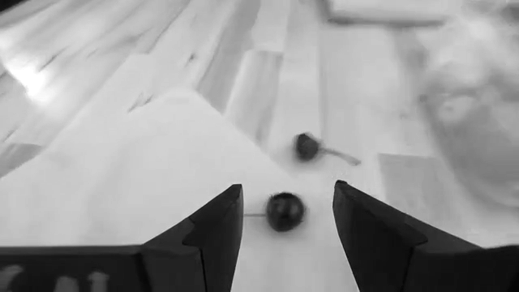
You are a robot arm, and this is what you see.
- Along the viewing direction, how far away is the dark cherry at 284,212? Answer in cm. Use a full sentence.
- The dark cherry at 284,212 sits 16.0 cm from the camera.
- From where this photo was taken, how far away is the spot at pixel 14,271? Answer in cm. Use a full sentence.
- From the viewpoint of this photo, the spot at pixel 14,271 is 3.6 cm away.
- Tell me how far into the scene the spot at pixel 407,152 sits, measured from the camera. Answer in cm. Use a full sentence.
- Seen from the camera, the spot at pixel 407,152 lies at a depth of 22.4 cm.
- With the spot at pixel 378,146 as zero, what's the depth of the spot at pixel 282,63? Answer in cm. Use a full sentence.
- Relative to the camera, the spot at pixel 282,63 is deeper than the spot at pixel 378,146 by 8.7 cm.
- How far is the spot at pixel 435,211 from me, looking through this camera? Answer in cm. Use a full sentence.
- The spot at pixel 435,211 has a depth from the camera of 18.6 cm.
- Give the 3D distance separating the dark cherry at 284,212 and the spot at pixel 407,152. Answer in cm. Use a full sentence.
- The real-world distance between the dark cherry at 284,212 and the spot at pixel 407,152 is approximately 13.2 cm.
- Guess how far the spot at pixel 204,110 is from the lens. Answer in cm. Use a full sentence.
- By my estimate, the spot at pixel 204,110 is 25.0 cm from the camera.
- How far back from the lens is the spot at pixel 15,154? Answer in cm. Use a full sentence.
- The camera sees the spot at pixel 15,154 at a depth of 21.0 cm.
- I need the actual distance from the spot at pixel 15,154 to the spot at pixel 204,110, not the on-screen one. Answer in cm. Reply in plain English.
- Straight-line distance, the spot at pixel 15,154 to the spot at pixel 204,110: 15.5 cm.
